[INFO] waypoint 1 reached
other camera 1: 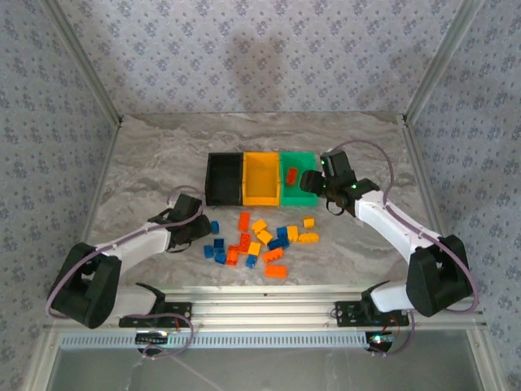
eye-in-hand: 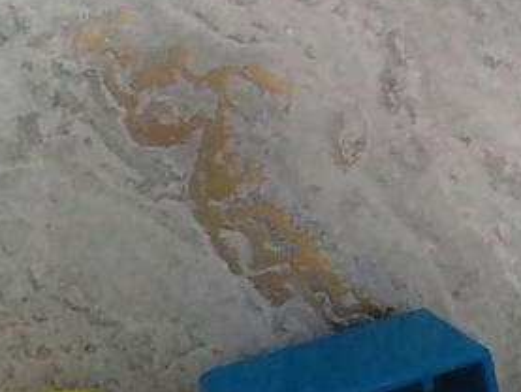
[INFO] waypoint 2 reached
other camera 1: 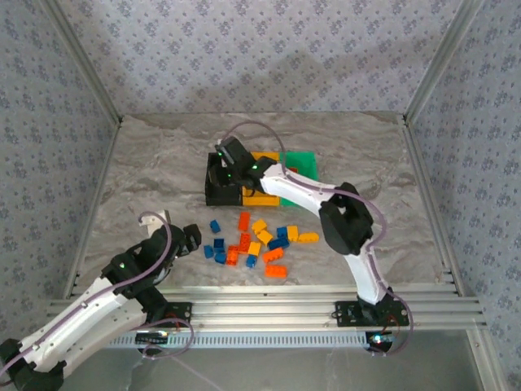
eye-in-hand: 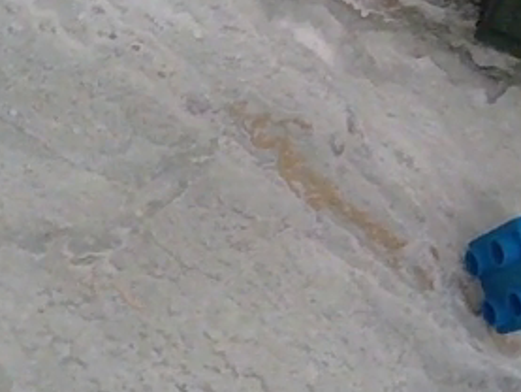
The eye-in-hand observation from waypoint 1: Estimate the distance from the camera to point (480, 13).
10.0 cm.
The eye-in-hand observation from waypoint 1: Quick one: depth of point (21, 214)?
9.4 cm.
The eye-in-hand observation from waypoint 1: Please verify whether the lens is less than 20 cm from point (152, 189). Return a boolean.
True
